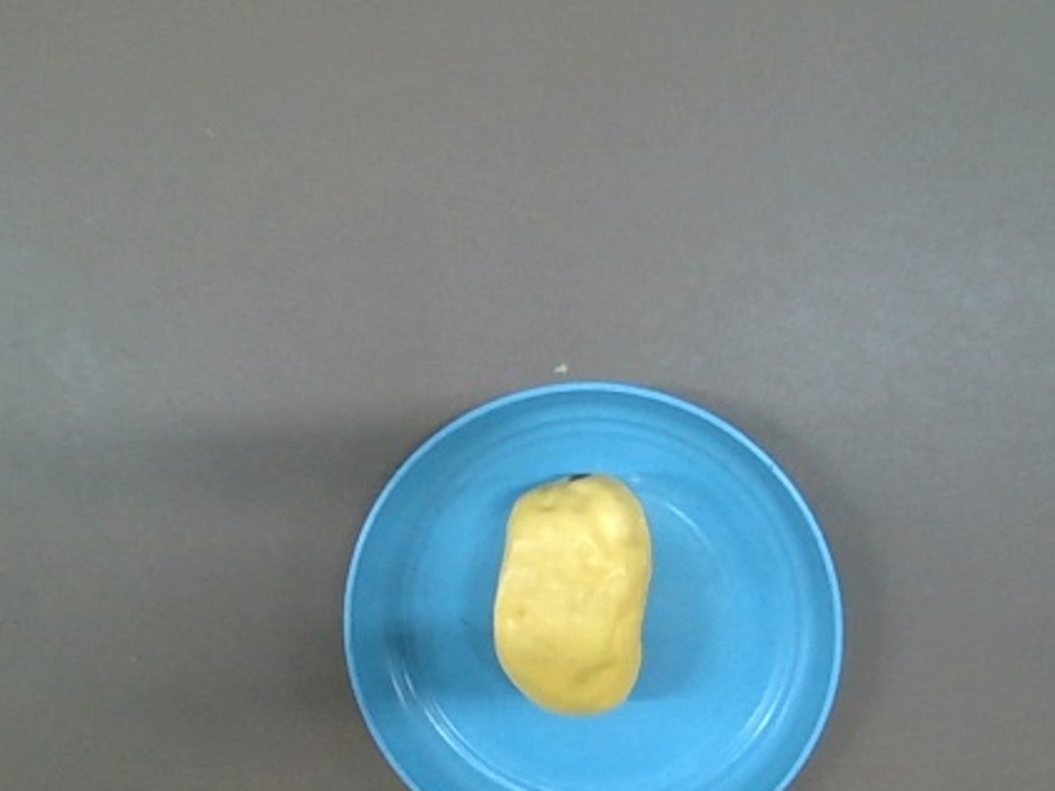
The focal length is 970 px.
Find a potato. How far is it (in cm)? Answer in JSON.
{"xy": [572, 597], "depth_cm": 34.7}
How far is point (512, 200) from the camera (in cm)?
38.3
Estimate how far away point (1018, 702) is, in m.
0.387
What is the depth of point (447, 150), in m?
0.383
